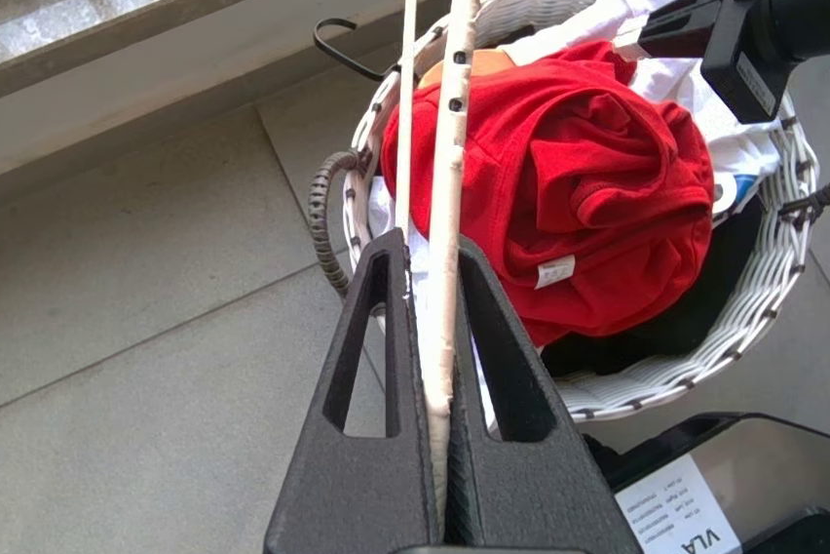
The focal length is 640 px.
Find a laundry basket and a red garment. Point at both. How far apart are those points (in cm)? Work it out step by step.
Laundry basket: pixel (538, 1), depth ≈ 58.2 cm
Red garment: pixel (589, 164), depth ≈ 44.9 cm
Offset in the image plane ≈ 17.1 cm
Depth offset = 58.2 - 44.9 = 13.3 cm
Distance = sqrt(offset in the image plane^2 + depth offset^2) = sqrt(17.1^2 + 13.3^2) = 21.7 cm
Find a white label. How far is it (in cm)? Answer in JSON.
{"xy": [676, 518], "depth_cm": 55.4}
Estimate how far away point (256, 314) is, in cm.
84.7
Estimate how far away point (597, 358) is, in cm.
56.5
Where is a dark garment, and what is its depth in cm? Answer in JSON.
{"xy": [671, 333], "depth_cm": 53.6}
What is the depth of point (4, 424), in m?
0.795
